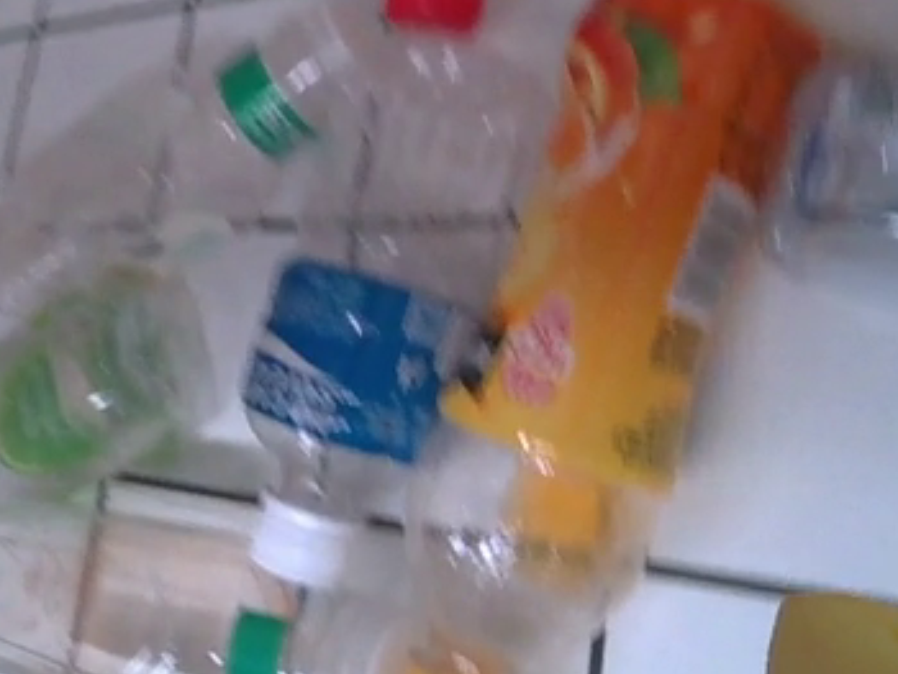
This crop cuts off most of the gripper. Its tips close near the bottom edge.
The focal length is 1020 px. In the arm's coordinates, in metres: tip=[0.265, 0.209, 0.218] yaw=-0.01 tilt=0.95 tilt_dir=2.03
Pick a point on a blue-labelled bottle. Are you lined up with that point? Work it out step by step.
Blue-labelled bottle: at (352, 360)
Going straight down, the gripper lands at: (797, 640)
Offset right in the picture ≈ -0.090 m
Offset up in the picture ≈ 0.074 m
Picture right, in the arm's axes = (cos(yaw), sin(yaw)) = (cos(-0.01), sin(-0.01)) = (1.000, -0.010)
Picture up, in the arm's axes = (-sin(yaw), cos(yaw)) = (0.010, 1.000)
Move = offset right * picture right + offset up * picture up = -0.090 * (1.000, -0.010) + 0.074 * (0.010, 1.000) = (-0.089, 0.075) m
New position = tip + move = (0.265, 0.209) + (-0.089, 0.075) = (0.176, 0.284) m
Length of the move = sqrt((-0.089)^2 + 0.075^2) = 0.116 m
Lined up (within 0.02 m)? 0.116 >= 0.02, so no
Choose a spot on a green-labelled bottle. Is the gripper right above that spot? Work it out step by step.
Green-labelled bottle: at (70, 385)
Going straight down, the gripper lands at: (797, 640)
Offset right in the picture ≈ -0.206 m
Offset up in the picture ≈ 0.085 m
Picture right, in the arm's axes = (cos(yaw), sin(yaw)) = (cos(-0.01), sin(-0.01)) = (1.000, -0.010)
Picture up, in the arm's axes = (-sin(yaw), cos(yaw)) = (0.010, 1.000)
Move = offset right * picture right + offset up * picture up = -0.206 * (1.000, -0.010) + 0.085 * (0.010, 1.000) = (-0.205, 0.087) m
New position = tip + move = (0.265, 0.209) + (-0.205, 0.087) = (0.060, 0.296) m
Length of the move = sqrt((-0.205)^2 + 0.087^2) = 0.223 m
Lined up (within 0.02 m)? 0.223 >= 0.02, so no
